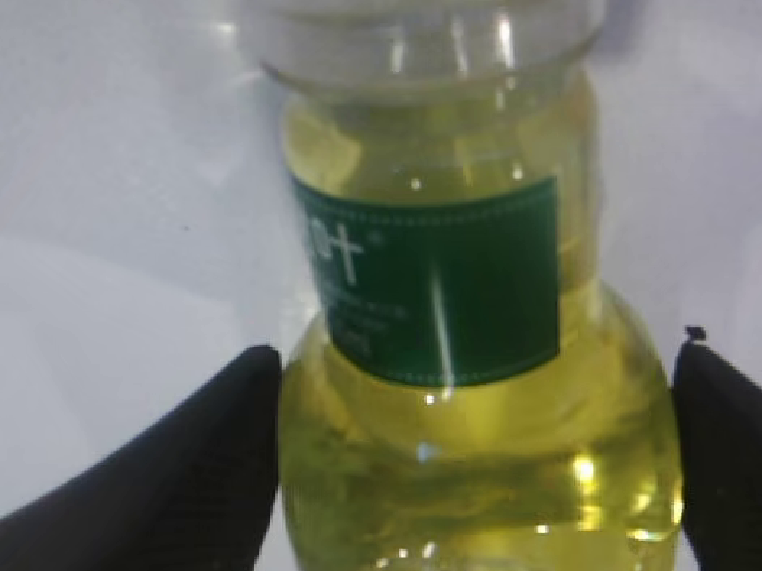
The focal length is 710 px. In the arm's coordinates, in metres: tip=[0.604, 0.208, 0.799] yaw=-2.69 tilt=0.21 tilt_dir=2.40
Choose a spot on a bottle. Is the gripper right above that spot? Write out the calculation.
Bottle: at (477, 418)
Spot straight below the gripper: (477, 395)
Error right in the picture ≈ -0.002 m
Error up in the picture ≈ 0.020 m (measured parallel to the ground, though from here the point appears below the landing spot)
Picture right, in the arm's axes = (cos(yaw), sin(yaw)) = (cos(-2.69), sin(-2.69)) = (-0.900, -0.436)
Picture up, in the arm's axes = (-sin(yaw), cos(yaw)) = (0.436, -0.900)
Move = error right × picture right + error up × picture up = -0.002 × (-0.900, -0.436) + 0.020 × (0.436, -0.900) = (0.011, -0.017) m
New position = tip + move = (0.604, 0.208) + (0.011, -0.017) = (0.615, 0.191) m
Distance to move = √(0.011² + (-0.017)²) = 0.02025 m
Lined up (within 0.02 m)? 0.02025 ≥ 0.02, so no
